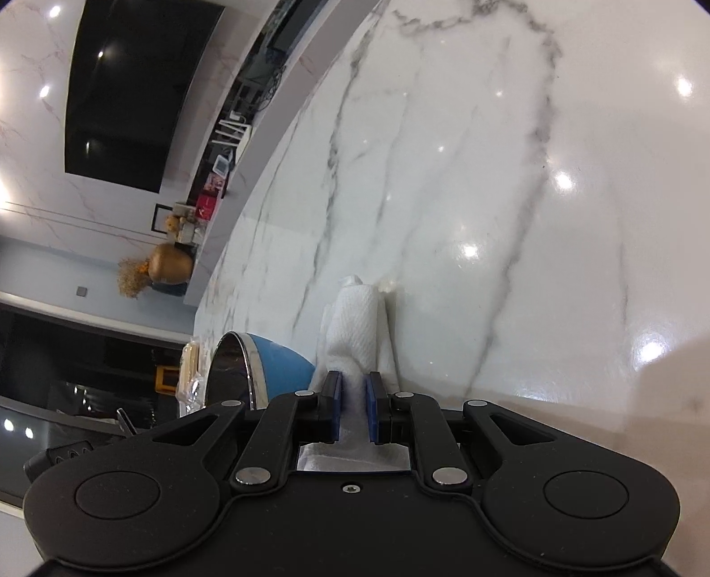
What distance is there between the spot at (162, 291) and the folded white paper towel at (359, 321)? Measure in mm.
2851 mm.
